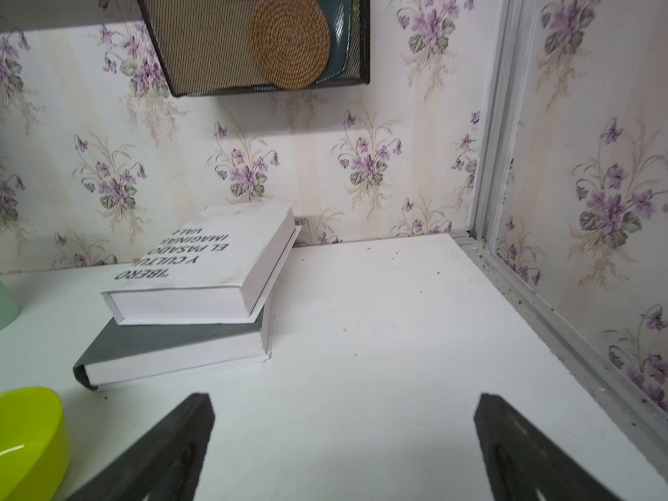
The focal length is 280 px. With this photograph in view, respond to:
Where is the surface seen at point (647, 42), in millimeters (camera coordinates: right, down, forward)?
(304, -188, 266)

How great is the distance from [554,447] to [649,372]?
34.8 cm

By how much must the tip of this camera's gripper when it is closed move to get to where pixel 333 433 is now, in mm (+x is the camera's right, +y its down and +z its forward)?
(-2, 86, 130)

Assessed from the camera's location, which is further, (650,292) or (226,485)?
(650,292)

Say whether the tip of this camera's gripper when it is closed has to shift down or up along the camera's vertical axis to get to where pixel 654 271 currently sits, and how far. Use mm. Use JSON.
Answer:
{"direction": "up", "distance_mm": 31}

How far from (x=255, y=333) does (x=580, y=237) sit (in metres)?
0.409

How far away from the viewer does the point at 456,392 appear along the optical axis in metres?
0.245

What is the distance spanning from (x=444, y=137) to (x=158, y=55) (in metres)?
0.442

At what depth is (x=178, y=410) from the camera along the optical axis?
8.4cm

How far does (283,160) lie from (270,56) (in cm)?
16.7

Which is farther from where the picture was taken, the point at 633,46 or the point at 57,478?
the point at 633,46

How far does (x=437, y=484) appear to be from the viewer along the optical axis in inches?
7.50

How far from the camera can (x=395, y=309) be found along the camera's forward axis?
0.343 meters

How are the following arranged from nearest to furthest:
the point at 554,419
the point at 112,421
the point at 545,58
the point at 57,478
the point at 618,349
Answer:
the point at 57,478 < the point at 554,419 < the point at 112,421 < the point at 618,349 < the point at 545,58

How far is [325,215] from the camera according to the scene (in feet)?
1.786

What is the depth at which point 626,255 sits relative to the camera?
29.7 centimetres

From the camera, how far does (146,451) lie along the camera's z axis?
0.229 ft

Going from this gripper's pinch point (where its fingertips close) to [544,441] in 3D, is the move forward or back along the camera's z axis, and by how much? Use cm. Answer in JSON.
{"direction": "back", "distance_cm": 2.4}

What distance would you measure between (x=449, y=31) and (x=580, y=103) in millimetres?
214

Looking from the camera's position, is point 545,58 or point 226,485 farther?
point 545,58

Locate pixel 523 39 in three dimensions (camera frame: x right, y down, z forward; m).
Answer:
(0.278, -0.289, 0.406)

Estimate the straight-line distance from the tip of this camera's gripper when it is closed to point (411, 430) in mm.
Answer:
162

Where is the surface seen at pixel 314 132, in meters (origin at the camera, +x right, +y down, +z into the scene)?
(-0.033, -0.191, 0.487)

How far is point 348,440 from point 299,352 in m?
0.099

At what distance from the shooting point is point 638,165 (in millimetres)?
281

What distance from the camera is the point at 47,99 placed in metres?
0.452

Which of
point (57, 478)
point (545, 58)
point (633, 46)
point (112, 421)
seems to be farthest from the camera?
point (545, 58)
